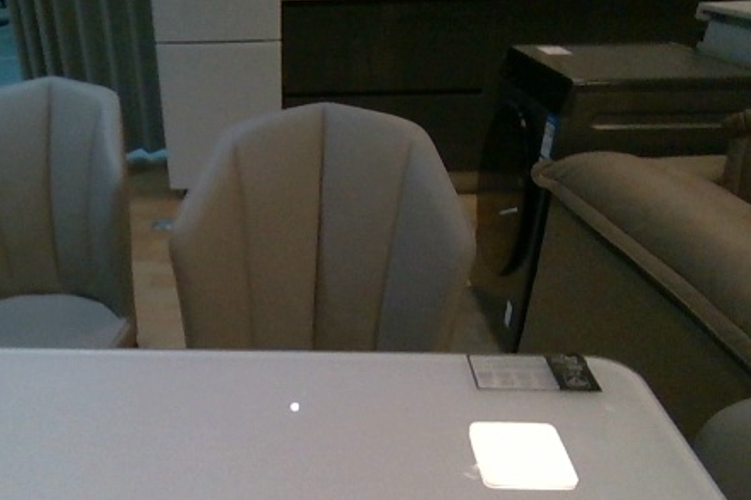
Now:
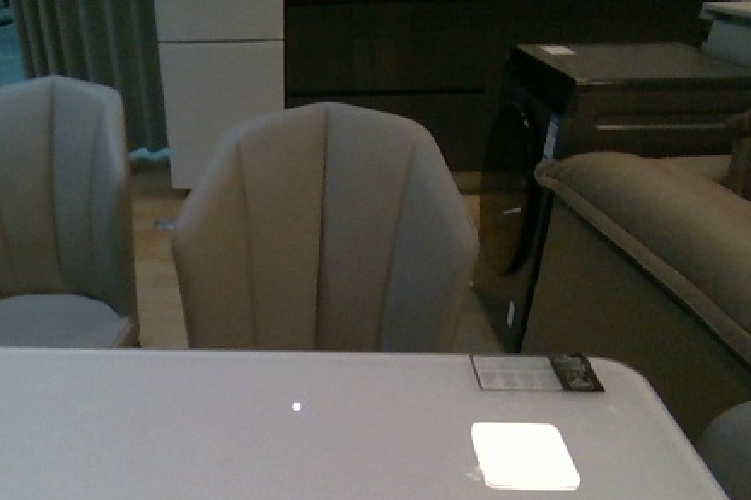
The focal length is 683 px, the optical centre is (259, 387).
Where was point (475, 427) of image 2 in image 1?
[472, 427]
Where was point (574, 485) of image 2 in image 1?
[572, 484]
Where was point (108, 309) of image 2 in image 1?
[106, 310]
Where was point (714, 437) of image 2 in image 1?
[710, 436]
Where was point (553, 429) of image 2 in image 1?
[551, 428]
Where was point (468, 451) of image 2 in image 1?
[466, 450]
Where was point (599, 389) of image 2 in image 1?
[596, 389]
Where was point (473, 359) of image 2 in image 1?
[470, 358]
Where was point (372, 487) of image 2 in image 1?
[370, 486]
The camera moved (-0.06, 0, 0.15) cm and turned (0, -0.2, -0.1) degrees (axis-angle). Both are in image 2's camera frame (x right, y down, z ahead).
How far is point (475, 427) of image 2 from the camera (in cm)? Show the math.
Match in image 1: (472, 427)
Lens distortion: small
With the camera's turn undone = (472, 427) rotated by (0, 0.2, 0.1) degrees = (475, 427)
Shift in x = 475 − 475 = 0 px, too small to triangulate
Estimated depth ≈ 70.3 cm
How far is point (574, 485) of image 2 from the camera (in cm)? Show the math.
Match in image 1: (572, 484)
Lens distortion: small
With the camera's turn undone = (572, 484) rotated by (0, 0.2, 0.1) degrees = (575, 485)
Shift in x = 575 − 574 = 1 px, too small to triangulate
Estimated depth ≈ 62.7 cm
